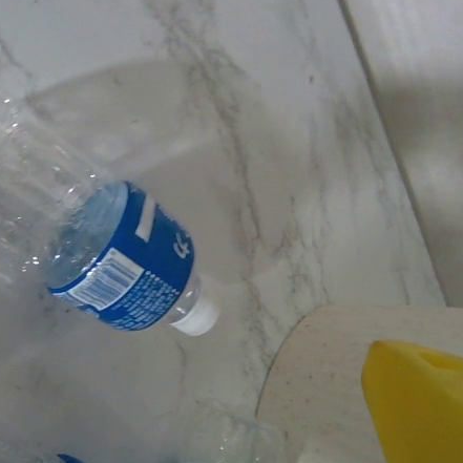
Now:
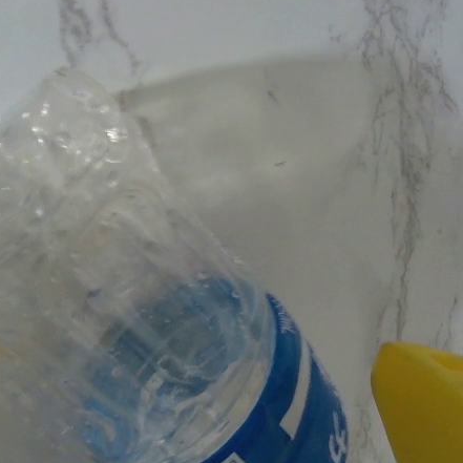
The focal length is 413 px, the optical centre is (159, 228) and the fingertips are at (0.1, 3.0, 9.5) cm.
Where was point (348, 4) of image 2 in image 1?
[148, 23]
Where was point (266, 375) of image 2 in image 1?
[122, 210]
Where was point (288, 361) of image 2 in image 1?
[135, 204]
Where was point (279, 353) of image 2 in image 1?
[130, 201]
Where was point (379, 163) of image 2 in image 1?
[201, 112]
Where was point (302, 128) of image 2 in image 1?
[143, 98]
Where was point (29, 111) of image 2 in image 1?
out of view
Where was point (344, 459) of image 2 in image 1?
[191, 258]
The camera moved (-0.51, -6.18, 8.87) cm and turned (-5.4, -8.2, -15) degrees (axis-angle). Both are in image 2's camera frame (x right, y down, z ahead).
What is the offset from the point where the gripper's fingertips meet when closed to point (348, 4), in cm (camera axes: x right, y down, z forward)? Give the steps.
Match in image 1: (148, 23)
Lens distortion: small
Corrected for the turn = (148, 23) rotated by (5.4, 8.2, 15) degrees = (271, -19)
Shift in x = 271 - 348 = -77 px
Pixels from centre = 271 - 159 = 112 px
Depth = (focal length · move right - pixels from centre · move ahead) / shift = (413 · (-0.51) - 112 · 8.87) / (-77) = (-210.63 - 993.44) / (-77) = -1204.07 / (-77) = 15.6 cm
Right of the camera ≈ 7.2 cm
Down from the camera ≈ -8.6 cm
From the fingertips = (right, down, depth) - fingertips = (7.2, -8.6, 15.6) - (0.1, 3.0, 9.5) = (7.1, -11.6, 6.1) cm
Would closing now pinch that exact spot? no
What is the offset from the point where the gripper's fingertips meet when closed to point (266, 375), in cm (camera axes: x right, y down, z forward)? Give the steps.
Match in image 1: (122, 210)
Lens distortion: small
Corrected for the turn = (122, 210) rotated by (5.4, 8.2, 15) degrees = (192, 170)
Shift in y = 170 - 375 = -205 px
Pixels from centre = 170 - 228 = -58 px
Depth = (focal length · move down - pixels from centre · move ahead) / shift = (413 · (-6.18) - (-58) · 8.87) / (-205) = (-2552.34 - (-514.46)) / (-205) = -2037.88 / (-205) = 9.9 cm
Right of the camera = (x - centre x) · depth / focal length = (266 - 159) · 9.9 / 413 = 2.6 cm
Down from the camera = (y - centre y) · depth / focal length = (375 - 228) · 9.9 / 413 = 3.5 cm
From the fingertips = (right, down, depth) - fingertips = (2.6, 3.5, 9.9) - (0.1, 3.0, 9.5) = (2.5, 0.5, 0.4) cm
Would closing now pinch that exact spot? maybe
